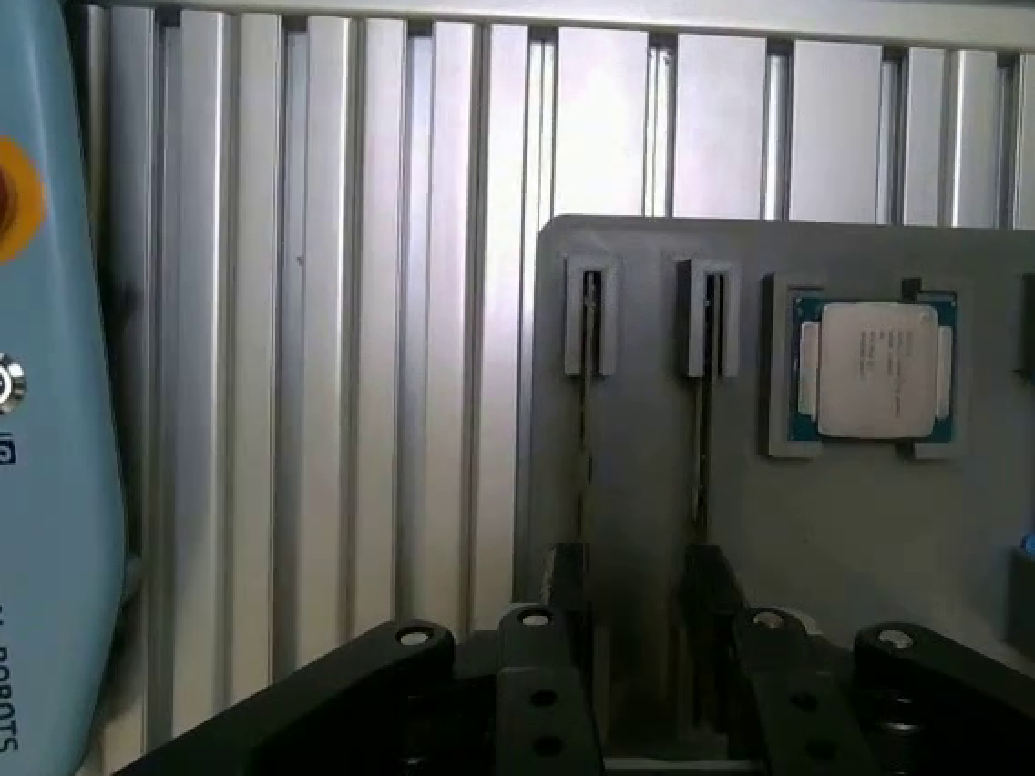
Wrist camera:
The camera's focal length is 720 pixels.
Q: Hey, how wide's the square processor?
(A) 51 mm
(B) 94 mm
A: A
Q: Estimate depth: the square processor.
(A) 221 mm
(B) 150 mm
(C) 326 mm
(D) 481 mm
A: A
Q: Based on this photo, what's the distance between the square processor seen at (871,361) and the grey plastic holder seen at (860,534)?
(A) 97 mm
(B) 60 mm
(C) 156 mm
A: B
